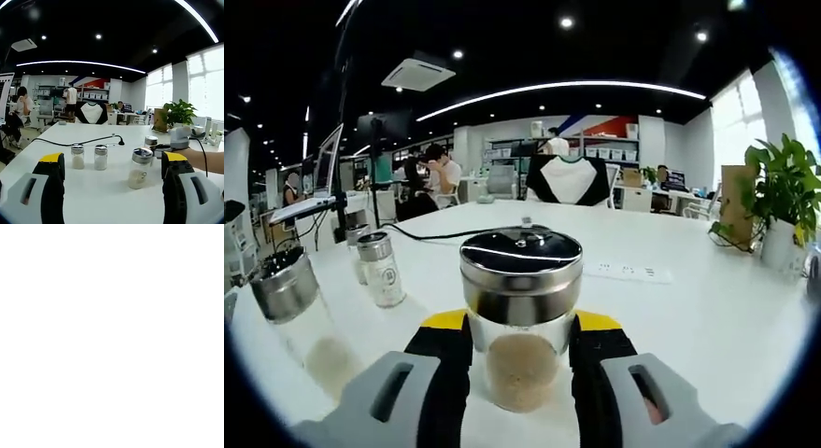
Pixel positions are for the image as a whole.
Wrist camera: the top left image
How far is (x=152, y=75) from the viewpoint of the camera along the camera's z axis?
390.3 cm

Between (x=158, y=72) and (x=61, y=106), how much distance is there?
4.160m

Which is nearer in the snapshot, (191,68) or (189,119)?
(189,119)

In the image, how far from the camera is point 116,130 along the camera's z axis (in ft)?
3.000

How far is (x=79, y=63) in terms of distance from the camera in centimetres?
419.2

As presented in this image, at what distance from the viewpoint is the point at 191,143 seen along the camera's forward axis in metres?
0.571

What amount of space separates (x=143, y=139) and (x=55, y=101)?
3587 mm

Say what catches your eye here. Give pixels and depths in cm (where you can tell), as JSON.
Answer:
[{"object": "black cable", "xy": [91, 140]}, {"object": "similar larger bottle", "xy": [138, 168], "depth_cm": 21.2}]

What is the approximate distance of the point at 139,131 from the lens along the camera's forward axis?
3.042 feet

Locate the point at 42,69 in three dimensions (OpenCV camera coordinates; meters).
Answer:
(-3.937, -2.363, 4.144)

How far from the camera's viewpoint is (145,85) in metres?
4.330

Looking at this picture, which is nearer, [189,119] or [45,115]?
[189,119]

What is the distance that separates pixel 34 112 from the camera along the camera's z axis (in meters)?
2.349

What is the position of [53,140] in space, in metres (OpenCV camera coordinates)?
(-0.348, 0.169, 0.496)

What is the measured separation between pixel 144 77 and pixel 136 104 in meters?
1.487

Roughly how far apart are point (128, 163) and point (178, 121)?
0.740 m

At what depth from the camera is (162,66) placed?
3.130 metres

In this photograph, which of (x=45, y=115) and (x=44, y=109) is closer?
(x=45, y=115)
